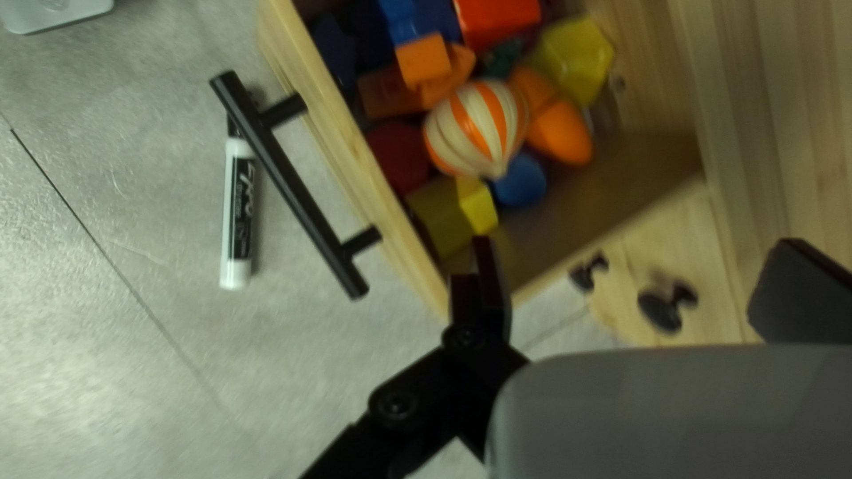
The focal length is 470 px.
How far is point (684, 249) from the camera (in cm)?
26.4
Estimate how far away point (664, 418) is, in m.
0.069
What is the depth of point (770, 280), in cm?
14.4
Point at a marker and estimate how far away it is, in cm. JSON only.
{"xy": [238, 212], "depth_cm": 28.7}
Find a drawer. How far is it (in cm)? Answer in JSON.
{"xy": [646, 162], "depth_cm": 26.4}
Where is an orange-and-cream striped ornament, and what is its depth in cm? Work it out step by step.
Pixel: (477, 122)
Opposite edges: (425, 122), (526, 133)
Span in pixels = √((526 − 425)² + (133 − 122)²) = 102 px
Physical span ≈ 5.1 cm
Depth = focal length × physical span / span in pixels = 470 × 5.1 / 102 = 23.5 cm
